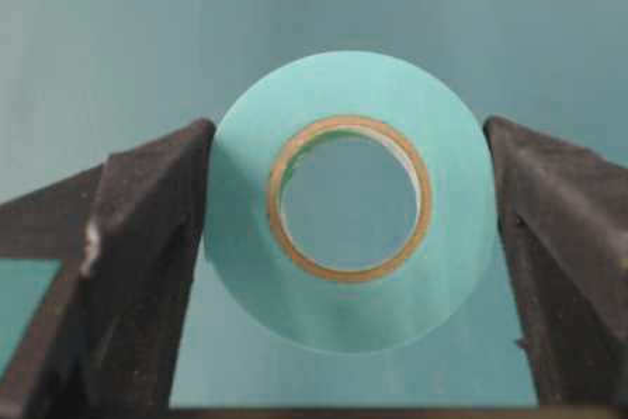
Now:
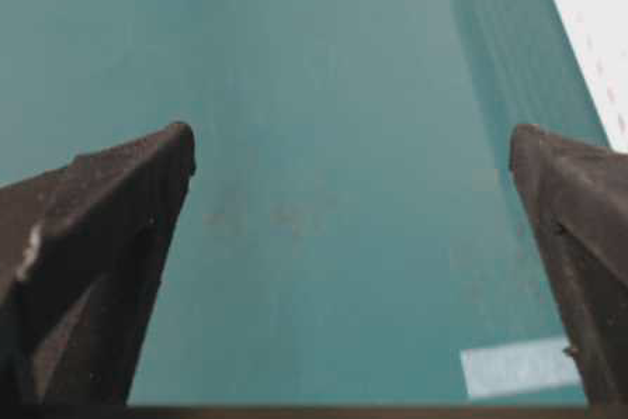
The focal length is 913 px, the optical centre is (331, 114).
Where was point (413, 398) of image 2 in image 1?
out of view
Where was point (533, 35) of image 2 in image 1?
out of view
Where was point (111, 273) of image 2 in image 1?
on the gripper
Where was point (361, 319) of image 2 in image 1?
out of view
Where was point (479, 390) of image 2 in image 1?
out of view
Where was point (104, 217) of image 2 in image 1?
on the gripper
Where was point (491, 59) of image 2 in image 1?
out of view
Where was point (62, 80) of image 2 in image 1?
hidden
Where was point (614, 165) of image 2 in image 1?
on the gripper
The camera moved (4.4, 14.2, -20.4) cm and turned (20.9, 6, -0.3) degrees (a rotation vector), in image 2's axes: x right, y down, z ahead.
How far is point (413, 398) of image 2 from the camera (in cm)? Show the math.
Match in image 1: out of view, so can't triangulate
Depth by eye ≈ 34.5 cm
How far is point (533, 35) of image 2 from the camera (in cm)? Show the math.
Match in image 1: out of view, so can't triangulate
Depth by eye ≈ 45.6 cm
